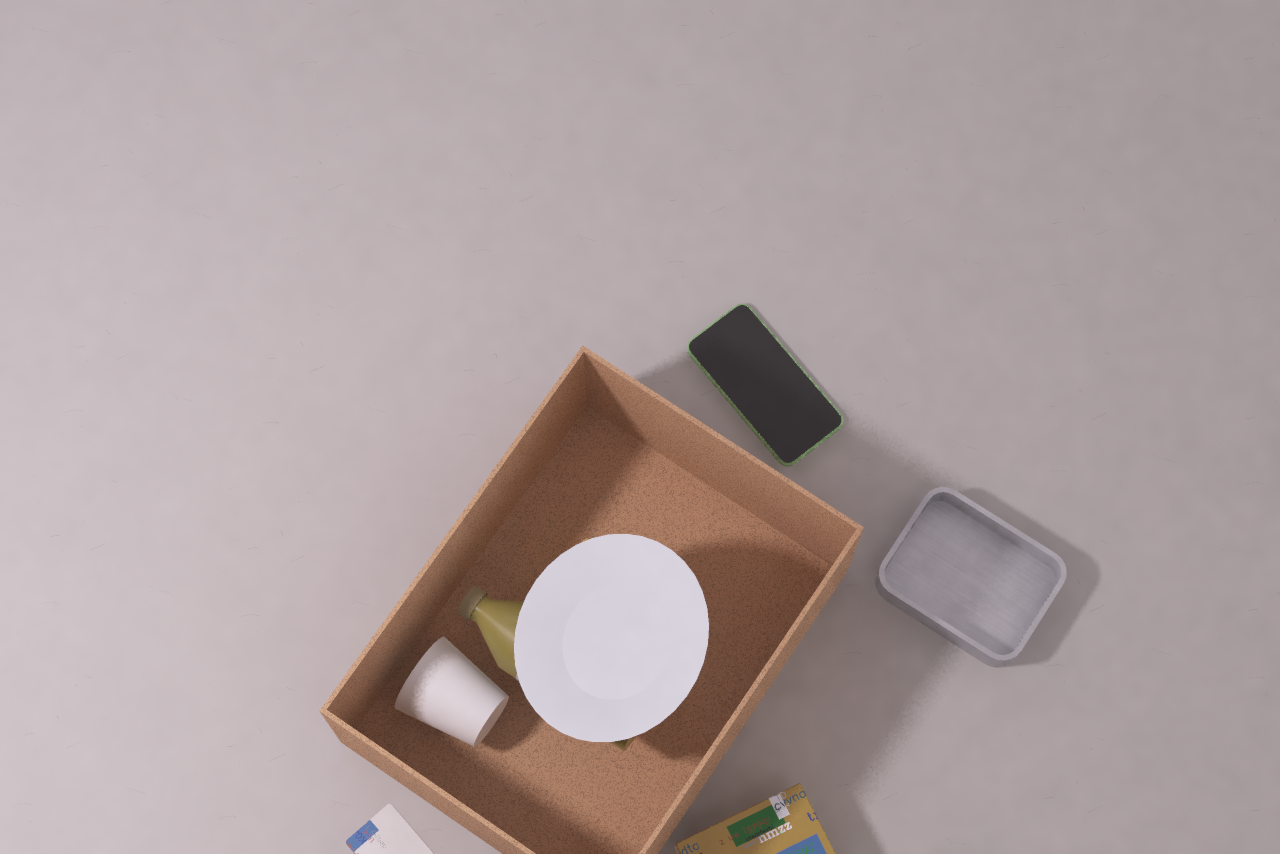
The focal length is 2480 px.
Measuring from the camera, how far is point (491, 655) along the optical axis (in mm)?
2314

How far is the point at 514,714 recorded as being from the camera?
229.8 cm

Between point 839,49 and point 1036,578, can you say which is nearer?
point 1036,578

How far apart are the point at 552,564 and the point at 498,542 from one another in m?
0.137

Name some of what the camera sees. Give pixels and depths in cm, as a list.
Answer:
- phone (765, 385): 238.4 cm
- plate (611, 638): 219.2 cm

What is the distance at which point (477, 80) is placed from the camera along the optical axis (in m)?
2.481

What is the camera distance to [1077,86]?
8.147 ft

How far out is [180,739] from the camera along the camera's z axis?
2.293m

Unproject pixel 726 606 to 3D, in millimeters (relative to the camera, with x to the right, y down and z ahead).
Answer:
(81, 169, 2328)

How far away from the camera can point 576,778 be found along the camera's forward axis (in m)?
2.282

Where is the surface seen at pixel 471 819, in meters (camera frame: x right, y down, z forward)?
(-0.146, 0.339, 2.139)

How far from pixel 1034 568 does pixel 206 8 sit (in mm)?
996

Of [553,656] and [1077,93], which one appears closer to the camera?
[553,656]

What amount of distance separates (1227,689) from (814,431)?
455mm

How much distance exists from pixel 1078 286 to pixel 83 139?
993mm

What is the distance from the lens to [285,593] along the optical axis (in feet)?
7.652

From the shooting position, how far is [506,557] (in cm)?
234.0

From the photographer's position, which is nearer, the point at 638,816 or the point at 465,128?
the point at 638,816
